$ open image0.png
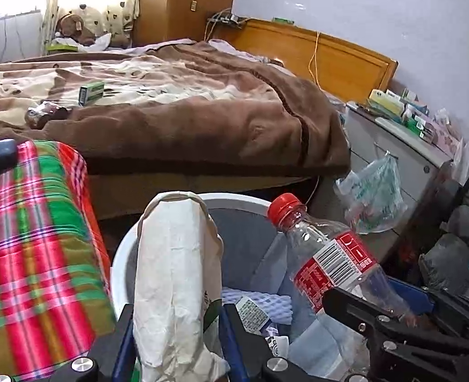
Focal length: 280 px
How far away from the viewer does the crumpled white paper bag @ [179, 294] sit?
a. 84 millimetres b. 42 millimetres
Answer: a
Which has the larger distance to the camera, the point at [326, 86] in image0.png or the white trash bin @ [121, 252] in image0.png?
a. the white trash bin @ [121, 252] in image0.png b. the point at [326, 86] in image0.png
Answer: b
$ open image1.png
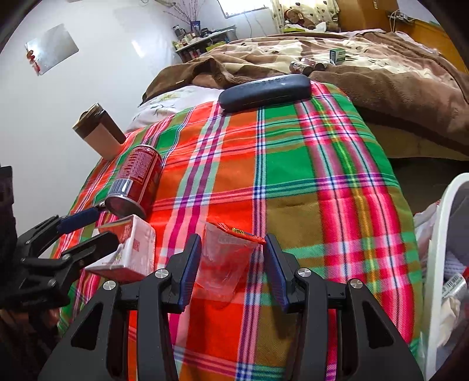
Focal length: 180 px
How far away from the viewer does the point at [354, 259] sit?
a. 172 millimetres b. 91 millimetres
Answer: b
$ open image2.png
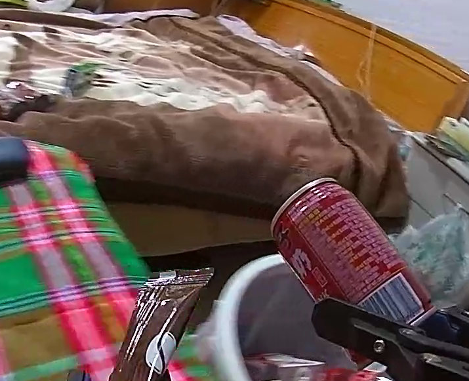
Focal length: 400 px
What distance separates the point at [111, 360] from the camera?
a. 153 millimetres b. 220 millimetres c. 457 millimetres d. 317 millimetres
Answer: b
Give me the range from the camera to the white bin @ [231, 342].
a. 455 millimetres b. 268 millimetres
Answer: b
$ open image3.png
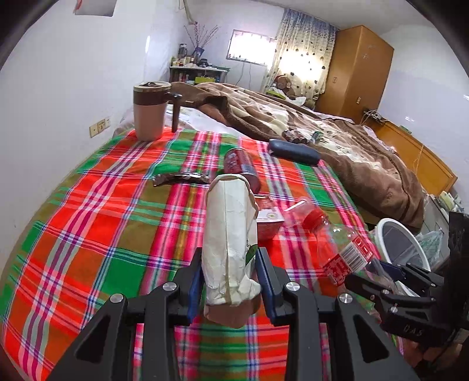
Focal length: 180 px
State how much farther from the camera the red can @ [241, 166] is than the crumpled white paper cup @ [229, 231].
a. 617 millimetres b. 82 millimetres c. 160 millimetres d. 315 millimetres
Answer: c
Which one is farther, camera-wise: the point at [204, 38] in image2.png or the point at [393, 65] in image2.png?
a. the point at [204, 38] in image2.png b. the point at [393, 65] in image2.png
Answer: a
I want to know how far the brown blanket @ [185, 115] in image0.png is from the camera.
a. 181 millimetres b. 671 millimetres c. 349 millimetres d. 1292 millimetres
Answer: b
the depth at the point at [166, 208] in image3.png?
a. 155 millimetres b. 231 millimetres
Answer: b
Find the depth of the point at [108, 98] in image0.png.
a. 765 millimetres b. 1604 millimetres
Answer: a
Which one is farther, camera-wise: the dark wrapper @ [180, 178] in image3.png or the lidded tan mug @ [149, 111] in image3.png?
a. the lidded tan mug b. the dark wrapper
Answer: a
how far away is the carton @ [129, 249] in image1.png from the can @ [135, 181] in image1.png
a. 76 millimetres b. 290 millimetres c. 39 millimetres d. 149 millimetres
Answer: a
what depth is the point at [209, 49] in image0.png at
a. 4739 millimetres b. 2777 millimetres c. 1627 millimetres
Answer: c
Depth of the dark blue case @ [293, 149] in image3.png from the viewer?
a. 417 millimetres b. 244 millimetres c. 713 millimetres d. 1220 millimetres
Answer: a
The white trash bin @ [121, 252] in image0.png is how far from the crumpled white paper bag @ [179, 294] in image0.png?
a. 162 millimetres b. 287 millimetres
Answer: a
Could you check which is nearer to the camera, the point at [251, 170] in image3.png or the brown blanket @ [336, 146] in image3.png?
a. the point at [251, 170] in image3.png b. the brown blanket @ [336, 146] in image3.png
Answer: a
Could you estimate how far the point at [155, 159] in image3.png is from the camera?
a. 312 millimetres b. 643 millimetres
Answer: a
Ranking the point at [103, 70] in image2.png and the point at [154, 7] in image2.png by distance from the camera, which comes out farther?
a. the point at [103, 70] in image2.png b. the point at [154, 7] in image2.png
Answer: b
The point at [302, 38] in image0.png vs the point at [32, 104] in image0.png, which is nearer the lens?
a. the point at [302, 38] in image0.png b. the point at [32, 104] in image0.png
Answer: b
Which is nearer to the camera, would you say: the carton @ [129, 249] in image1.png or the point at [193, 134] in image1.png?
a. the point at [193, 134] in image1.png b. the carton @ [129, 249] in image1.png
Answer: b
